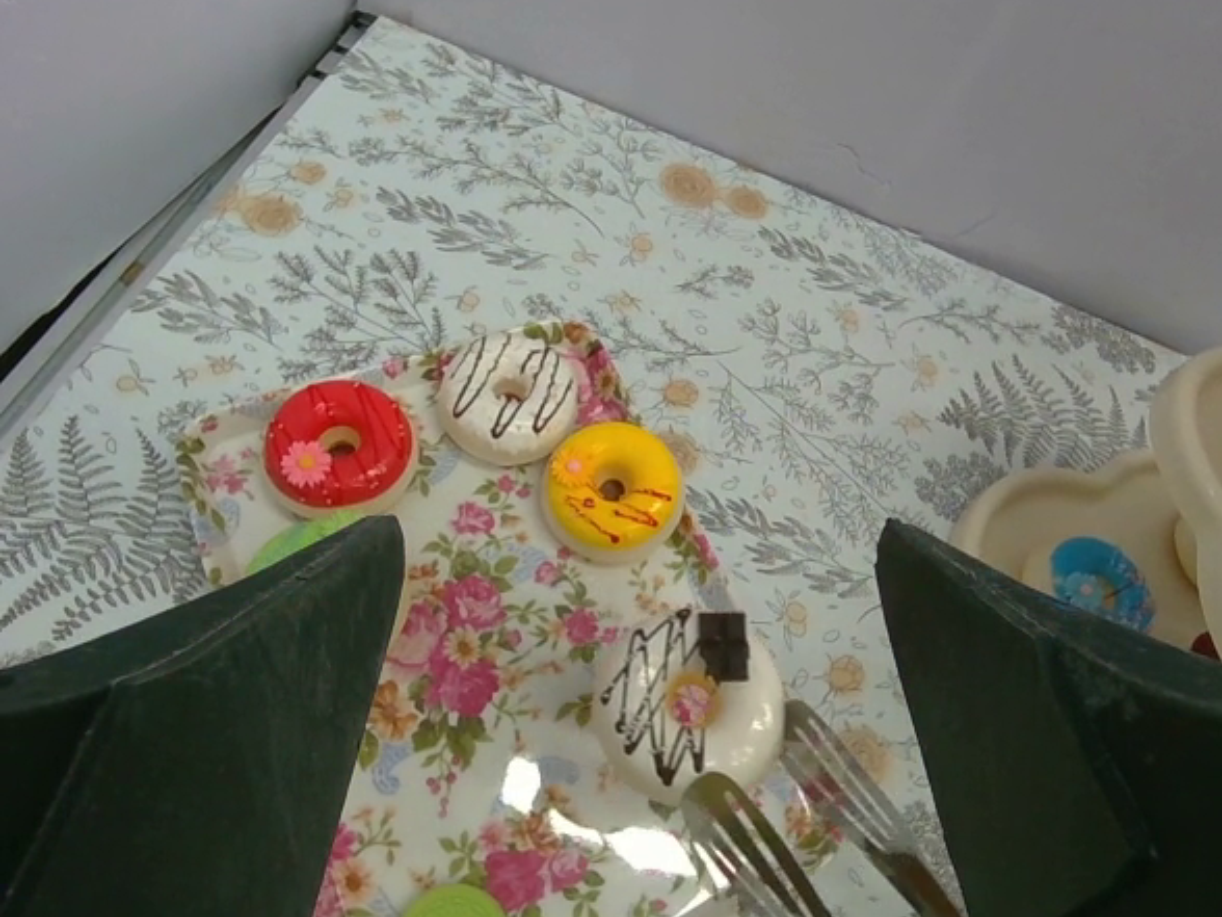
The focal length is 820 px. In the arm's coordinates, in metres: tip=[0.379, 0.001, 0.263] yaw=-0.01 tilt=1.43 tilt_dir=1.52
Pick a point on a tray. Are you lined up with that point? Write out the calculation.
Tray: at (483, 782)
Spot straight below the gripper: (504, 765)
Error right in the picture ≈ -0.008 m
Error up in the picture ≈ -0.008 m
Picture right, in the arm's axes = (cos(yaw), sin(yaw)) = (cos(-0.01), sin(-0.01)) = (1.000, -0.010)
Picture up, in the arm's axes = (-sin(yaw), cos(yaw)) = (0.010, 1.000)
Move = error right × picture right + error up × picture up = -0.008 × (1.000, -0.010) + (-0.008) × (0.010, 1.000) = (-0.008, -0.008) m
Goal = tip + move = (0.379, 0.001) + (-0.008, -0.008) = (0.371, -0.007) m
Distance to move = √((-0.008)² + (-0.008)²) = 0.011 m
Lined up (within 0.02 m)? 0.011 < 0.02, so yes
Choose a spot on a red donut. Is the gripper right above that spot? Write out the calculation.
Red donut: at (339, 446)
Spot straight below the gripper: (504, 765)
Error right in the picture ≈ -0.089 m
Error up in the picture ≈ 0.127 m
Picture right, in the arm's axes = (cos(yaw), sin(yaw)) = (cos(-0.01), sin(-0.01)) = (1.000, -0.010)
Picture up, in the arm's axes = (-sin(yaw), cos(yaw)) = (0.010, 1.000)
Move = error right × picture right + error up × picture up = -0.089 × (1.000, -0.010) + 0.127 × (0.010, 1.000) = (-0.088, 0.128) m
Goal = tip + move = (0.379, 0.001) + (-0.088, 0.128) = (0.291, 0.129) m
Distance to move = √((-0.088)² + 0.128²) = 0.155 m
Lined up (within 0.02 m)? 0.155 ≥ 0.02, so no
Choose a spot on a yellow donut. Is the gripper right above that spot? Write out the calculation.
Yellow donut: at (612, 498)
Spot straight below the gripper: (504, 765)
Error right in the picture ≈ 0.038 m
Error up in the picture ≈ 0.118 m
Picture right, in the arm's axes = (cos(yaw), sin(yaw)) = (cos(-0.01), sin(-0.01)) = (1.000, -0.010)
Picture up, in the arm's axes = (-sin(yaw), cos(yaw)) = (0.010, 1.000)
Move = error right × picture right + error up × picture up = 0.038 × (1.000, -0.010) + 0.118 × (0.010, 1.000) = (0.039, 0.118) m
Goal = tip + move = (0.379, 0.001) + (0.039, 0.118) = (0.418, 0.119) m
Distance to move = √(0.039² + 0.118²) = 0.124 m
Lined up (within 0.02 m)? 0.124 ≥ 0.02, so no
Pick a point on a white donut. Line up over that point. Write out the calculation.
White donut: at (510, 387)
Spot straight below the gripper: (504, 765)
Error right in the picture ≈ -0.017 m
Error up in the picture ≈ 0.172 m
Picture right, in the arm's axes = (cos(yaw), sin(yaw)) = (cos(-0.01), sin(-0.01)) = (1.000, -0.010)
Picture up, in the arm's axes = (-sin(yaw), cos(yaw)) = (0.010, 1.000)
Move = error right × picture right + error up × picture up = -0.017 × (1.000, -0.010) + 0.172 × (0.010, 1.000) = (-0.015, 0.172) m
Goal = tip + move = (0.379, 0.001) + (-0.015, 0.172) = (0.364, 0.173) m
Distance to move = √((-0.015)² + 0.172²) = 0.173 m
Already lined up (within 0.02 m)? 0.173 ≥ 0.02, so no
